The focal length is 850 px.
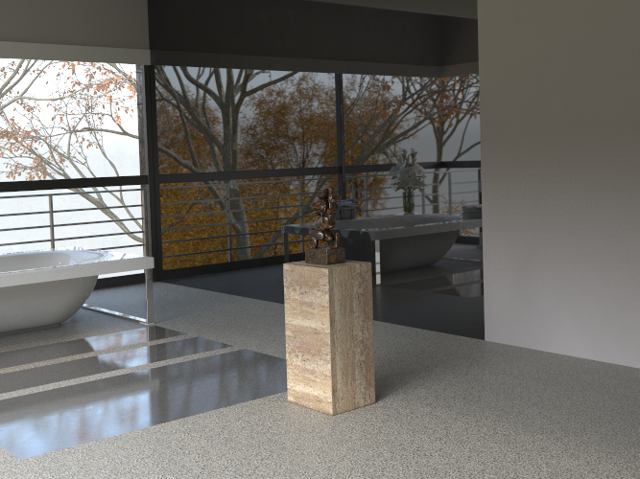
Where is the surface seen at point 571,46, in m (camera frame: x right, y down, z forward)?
(1.43, -1.11, 4.94)

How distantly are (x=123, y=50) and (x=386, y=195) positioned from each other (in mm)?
3460

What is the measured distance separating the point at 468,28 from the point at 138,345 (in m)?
2.99

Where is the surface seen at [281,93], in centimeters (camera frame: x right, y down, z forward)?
(-31, -119, 686)

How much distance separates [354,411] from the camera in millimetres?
4127

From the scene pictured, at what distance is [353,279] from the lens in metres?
4.10

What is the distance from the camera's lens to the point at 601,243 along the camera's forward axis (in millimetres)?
4930

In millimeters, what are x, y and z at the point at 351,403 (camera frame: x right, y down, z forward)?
(148, 785, 4139)

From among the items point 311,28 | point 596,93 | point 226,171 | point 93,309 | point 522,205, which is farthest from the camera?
point 226,171

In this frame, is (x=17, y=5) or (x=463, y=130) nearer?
(x=463, y=130)

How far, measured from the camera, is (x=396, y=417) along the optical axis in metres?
4.03

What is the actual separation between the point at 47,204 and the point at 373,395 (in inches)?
245

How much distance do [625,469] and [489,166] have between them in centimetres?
247

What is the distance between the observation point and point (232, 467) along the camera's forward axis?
3407mm

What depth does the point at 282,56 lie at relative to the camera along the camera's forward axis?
22.3 feet

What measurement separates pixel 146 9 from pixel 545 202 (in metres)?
4.81

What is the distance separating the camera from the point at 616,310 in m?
4.90

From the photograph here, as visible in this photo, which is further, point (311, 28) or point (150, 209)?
point (150, 209)

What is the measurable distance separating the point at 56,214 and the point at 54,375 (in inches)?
192

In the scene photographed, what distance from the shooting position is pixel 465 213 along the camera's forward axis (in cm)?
561

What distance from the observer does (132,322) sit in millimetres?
6439

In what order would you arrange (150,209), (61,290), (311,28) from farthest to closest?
(150,209), (311,28), (61,290)

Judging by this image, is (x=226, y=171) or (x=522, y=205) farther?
(x=226, y=171)
